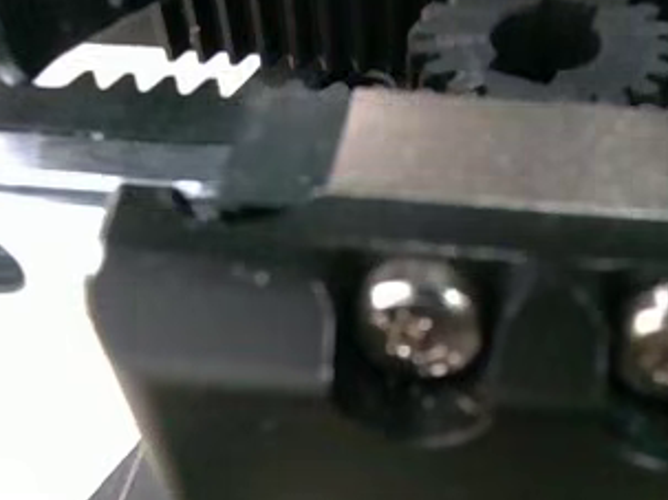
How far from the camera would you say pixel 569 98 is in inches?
2.34

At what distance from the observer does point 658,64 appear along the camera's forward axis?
0.060 m

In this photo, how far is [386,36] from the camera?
74 mm

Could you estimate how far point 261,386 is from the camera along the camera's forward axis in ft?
0.170

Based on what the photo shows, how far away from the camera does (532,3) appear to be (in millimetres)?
66

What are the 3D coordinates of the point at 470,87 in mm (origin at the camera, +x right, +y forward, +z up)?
(9, 61, 11)

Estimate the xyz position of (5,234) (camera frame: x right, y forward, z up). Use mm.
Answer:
(-22, 61, 1)

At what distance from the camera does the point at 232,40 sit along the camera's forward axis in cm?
7.6

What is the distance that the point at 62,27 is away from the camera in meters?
0.060

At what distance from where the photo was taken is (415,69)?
0.065m

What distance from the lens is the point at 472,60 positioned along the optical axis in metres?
0.062

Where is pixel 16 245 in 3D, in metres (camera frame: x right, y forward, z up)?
(-0.022, 0.062, 0.000)
